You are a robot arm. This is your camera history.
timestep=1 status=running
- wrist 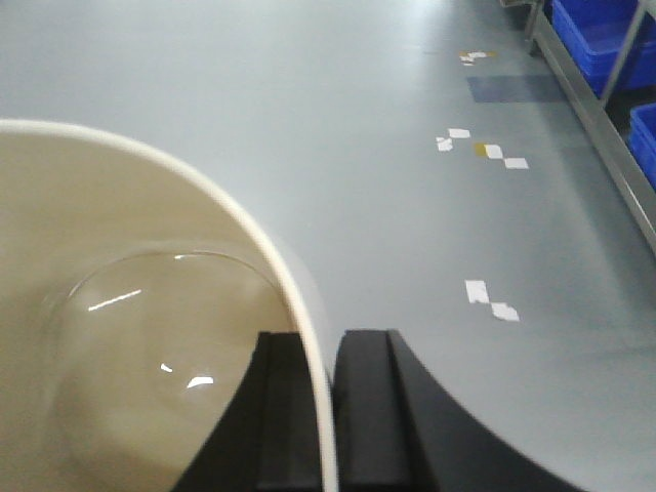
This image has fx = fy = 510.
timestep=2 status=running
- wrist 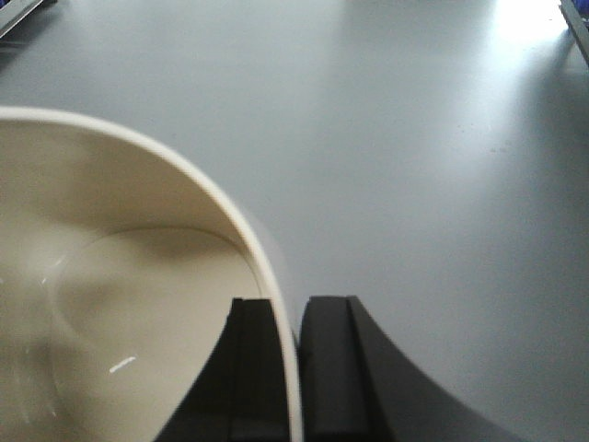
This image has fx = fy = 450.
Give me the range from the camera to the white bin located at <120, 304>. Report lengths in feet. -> around 0.5 ft
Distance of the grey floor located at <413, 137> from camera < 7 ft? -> yes
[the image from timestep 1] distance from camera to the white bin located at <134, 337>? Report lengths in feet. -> around 0.7 ft
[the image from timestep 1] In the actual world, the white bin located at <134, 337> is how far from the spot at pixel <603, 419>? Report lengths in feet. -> around 4.0 ft
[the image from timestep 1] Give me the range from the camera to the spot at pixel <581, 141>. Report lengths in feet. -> around 6.1 ft
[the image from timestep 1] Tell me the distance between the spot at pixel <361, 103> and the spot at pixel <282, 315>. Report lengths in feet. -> around 5.3 ft
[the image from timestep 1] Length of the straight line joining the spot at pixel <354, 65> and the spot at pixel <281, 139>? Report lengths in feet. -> around 2.0 ft
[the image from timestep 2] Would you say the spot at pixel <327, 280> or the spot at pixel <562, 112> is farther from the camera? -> the spot at pixel <562, 112>
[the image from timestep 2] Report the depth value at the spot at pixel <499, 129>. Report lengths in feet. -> around 5.6 ft
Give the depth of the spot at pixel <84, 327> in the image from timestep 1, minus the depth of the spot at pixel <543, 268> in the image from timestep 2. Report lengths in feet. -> -3.4 ft
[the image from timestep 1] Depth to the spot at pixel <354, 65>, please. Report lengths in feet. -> around 6.8 ft
